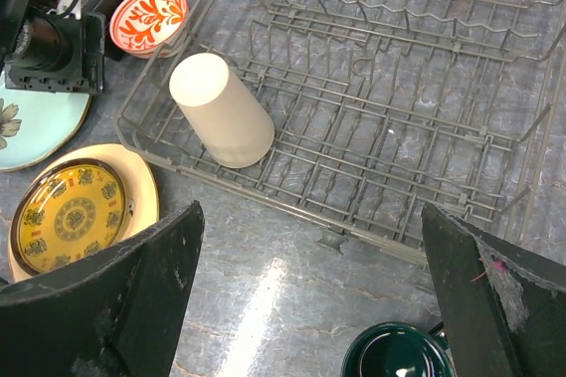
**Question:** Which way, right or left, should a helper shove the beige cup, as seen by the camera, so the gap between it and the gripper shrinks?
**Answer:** Right.

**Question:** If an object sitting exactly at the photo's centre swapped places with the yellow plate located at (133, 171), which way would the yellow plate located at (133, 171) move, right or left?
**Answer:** Right.

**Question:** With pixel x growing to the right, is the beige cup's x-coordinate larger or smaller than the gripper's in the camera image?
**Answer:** Smaller.

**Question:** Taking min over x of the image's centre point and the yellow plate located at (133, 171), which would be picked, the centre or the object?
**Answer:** The object.

